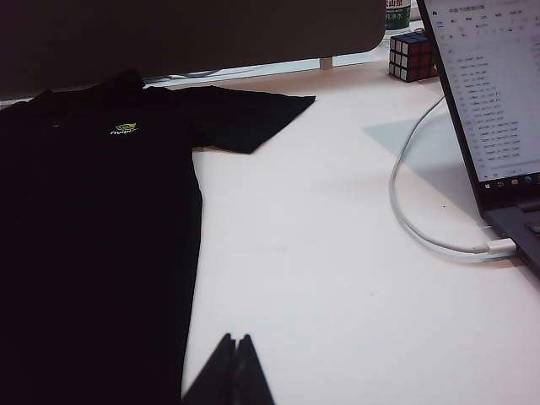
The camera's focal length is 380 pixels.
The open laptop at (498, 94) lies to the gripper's right.
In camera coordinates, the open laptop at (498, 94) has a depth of 29.8 cm.
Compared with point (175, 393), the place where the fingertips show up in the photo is higher.
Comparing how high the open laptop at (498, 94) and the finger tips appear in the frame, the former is higher.
